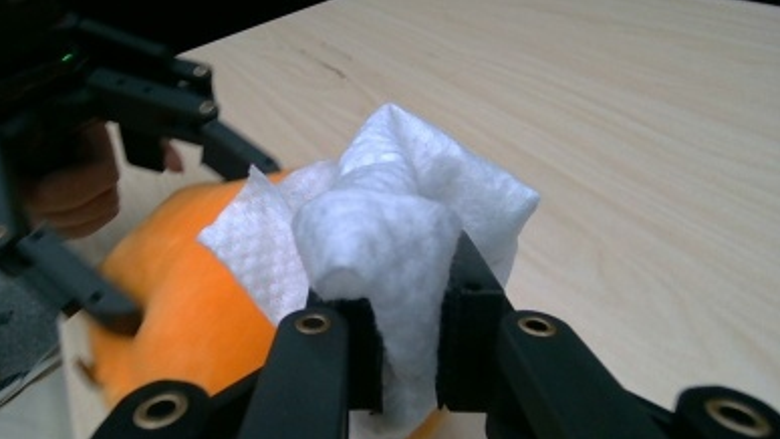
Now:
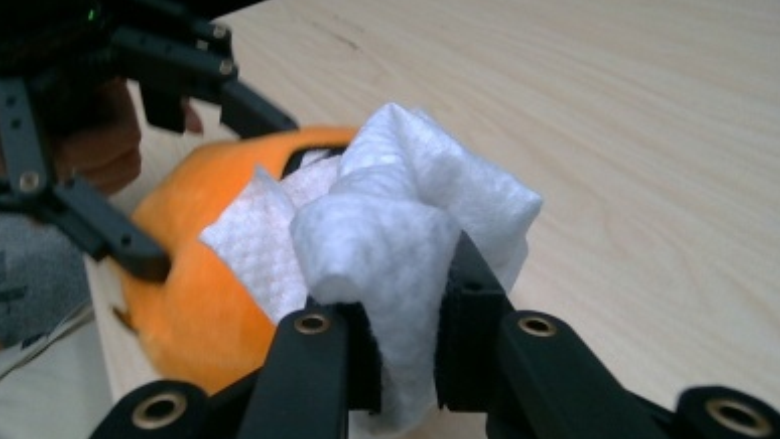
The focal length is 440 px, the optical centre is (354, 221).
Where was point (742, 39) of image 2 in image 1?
[728, 68]
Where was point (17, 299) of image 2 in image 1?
[1, 324]
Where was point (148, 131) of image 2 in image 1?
[127, 170]
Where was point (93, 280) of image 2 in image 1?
[63, 332]
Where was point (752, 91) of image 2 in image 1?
[741, 123]
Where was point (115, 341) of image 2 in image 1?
[80, 397]
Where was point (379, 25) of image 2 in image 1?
[367, 52]
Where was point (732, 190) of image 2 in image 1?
[727, 228]
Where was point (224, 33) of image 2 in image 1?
[205, 72]
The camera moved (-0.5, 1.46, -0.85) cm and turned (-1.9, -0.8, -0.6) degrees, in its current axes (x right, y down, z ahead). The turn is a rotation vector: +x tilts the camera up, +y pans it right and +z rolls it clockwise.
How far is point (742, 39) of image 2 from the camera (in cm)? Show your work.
Match in image 1: (728, 68)
Lens distortion: small
Corrected for the turn = (728, 68) rotated by (1.9, 0.8, 0.6) degrees = (745, 54)
Shift in y = 54 - 39 = 15 px
Pixels from centre = 54 - 221 = -167 px
Depth = (focal length · move down - pixels from centre · move ahead) / shift = (440 · 1.46 - (-167) · (-0.85)) / 15 = (642.4 - 141.95) / 15 = 500.45 / 15 = 33.4 cm
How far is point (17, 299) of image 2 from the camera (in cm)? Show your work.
Match in image 1: (1, 324)
Lens distortion: small
Corrected for the turn = (1, 324) rotated by (1.9, 0.8, 0.6) degrees = (12, 304)
Shift in x = 12 - 17 = -5 px, too small to triangulate
Depth by eye ≈ 117.8 cm
